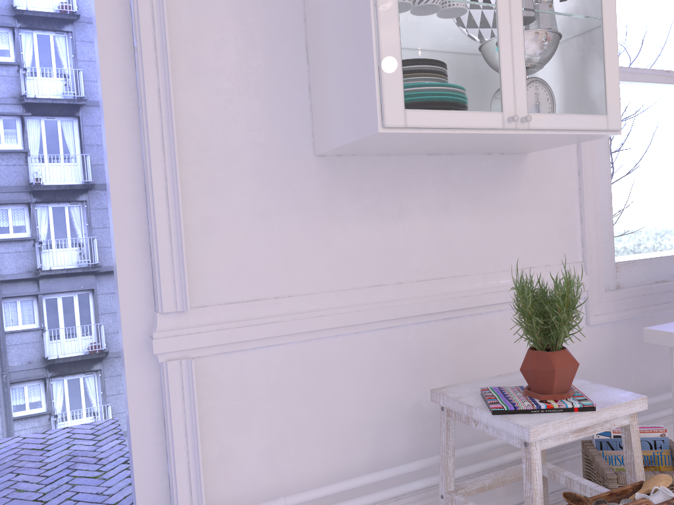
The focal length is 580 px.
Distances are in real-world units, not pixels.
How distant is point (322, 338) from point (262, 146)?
591 mm

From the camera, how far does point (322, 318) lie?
172 centimetres

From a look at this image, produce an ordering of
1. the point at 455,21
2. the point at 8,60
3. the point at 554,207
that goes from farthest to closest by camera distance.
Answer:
the point at 8,60, the point at 554,207, the point at 455,21

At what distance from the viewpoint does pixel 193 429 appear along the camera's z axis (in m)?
1.55

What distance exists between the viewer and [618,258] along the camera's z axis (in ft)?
8.08

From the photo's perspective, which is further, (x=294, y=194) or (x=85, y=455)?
(x=85, y=455)

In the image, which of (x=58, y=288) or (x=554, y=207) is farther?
(x=58, y=288)

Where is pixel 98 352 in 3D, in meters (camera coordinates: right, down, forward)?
(-1.87, 0.78, 4.58)

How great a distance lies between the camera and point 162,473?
5.23ft

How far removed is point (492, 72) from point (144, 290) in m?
1.08

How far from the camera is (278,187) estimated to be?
1676 mm

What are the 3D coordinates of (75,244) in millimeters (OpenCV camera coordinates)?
(-2018, -58, 4502)

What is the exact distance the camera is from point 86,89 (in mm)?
4523

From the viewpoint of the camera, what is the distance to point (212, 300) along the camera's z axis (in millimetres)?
1600

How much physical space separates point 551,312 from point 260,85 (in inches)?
39.1

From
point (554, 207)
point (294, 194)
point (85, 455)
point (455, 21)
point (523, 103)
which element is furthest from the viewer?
point (85, 455)

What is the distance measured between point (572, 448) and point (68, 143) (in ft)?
13.3

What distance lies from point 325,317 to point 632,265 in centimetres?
139

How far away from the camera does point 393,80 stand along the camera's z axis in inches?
54.2

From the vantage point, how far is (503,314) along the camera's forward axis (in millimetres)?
2033

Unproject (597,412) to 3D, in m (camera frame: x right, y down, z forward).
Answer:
(0.63, 0.39, 1.42)

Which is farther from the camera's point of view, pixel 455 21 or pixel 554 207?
pixel 554 207

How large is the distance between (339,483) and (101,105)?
1259mm
